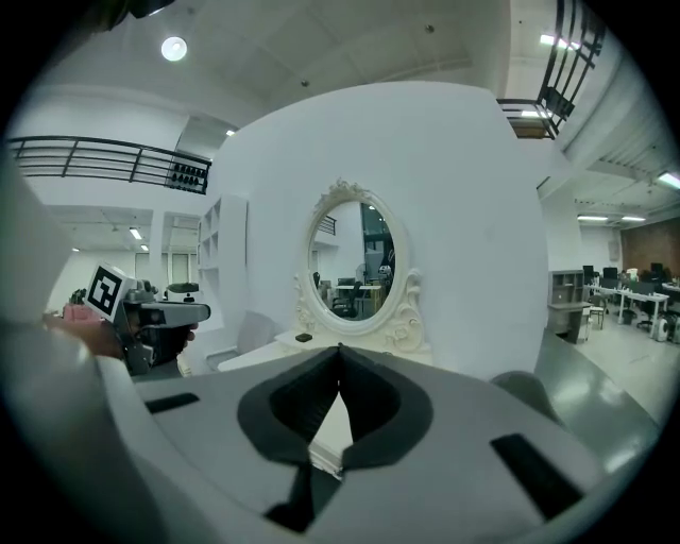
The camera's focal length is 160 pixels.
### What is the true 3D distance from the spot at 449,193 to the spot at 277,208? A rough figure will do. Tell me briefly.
Around 1020 mm, point to point.

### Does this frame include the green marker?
no

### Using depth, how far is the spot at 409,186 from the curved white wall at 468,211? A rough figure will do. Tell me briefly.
247 mm

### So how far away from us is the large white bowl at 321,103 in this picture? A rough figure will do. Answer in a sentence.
I can't answer that: there isn't a large white bowl in the photo.

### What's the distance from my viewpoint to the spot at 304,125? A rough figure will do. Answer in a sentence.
It's about 928 mm away.

